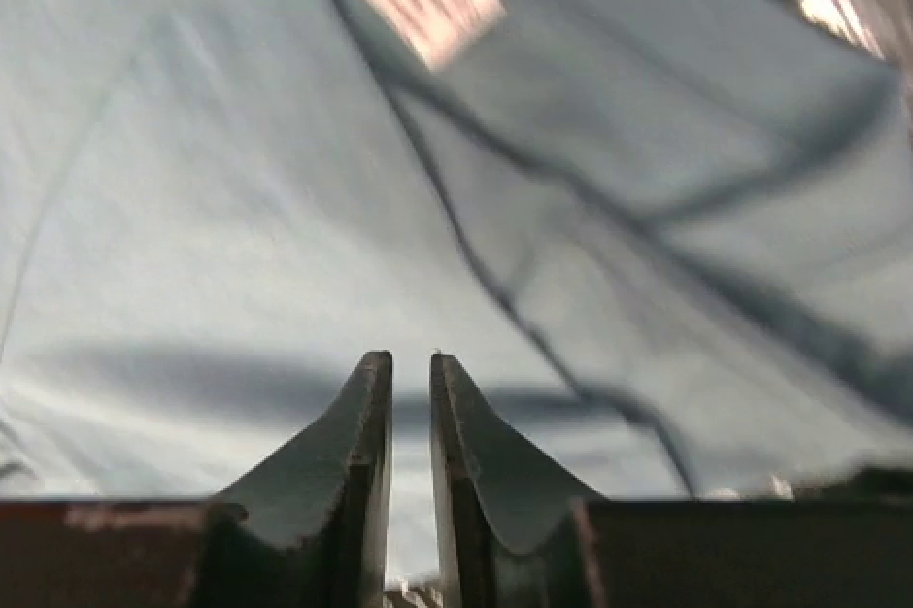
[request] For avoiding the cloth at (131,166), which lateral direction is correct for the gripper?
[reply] Right.
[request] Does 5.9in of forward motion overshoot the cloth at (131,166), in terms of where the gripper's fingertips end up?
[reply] Yes.
